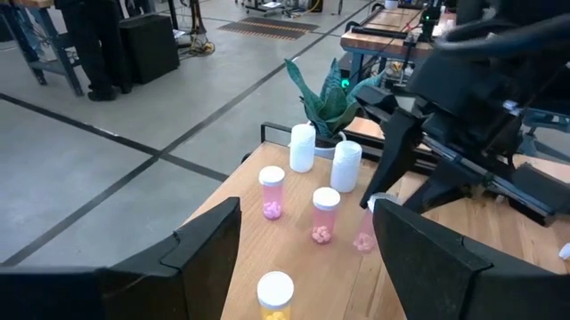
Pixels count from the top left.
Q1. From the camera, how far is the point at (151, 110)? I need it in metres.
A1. The camera is 2.526 m from the point at (151, 110).

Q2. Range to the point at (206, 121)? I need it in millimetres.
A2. I'd estimate 2382 mm.

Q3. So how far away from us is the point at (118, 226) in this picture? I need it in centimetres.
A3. That's 151.9 cm.

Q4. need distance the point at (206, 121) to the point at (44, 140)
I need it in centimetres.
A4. About 119.7 cm.

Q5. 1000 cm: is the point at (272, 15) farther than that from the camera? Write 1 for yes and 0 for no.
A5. 0

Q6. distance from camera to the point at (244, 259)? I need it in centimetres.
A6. Depth: 29.0 cm.

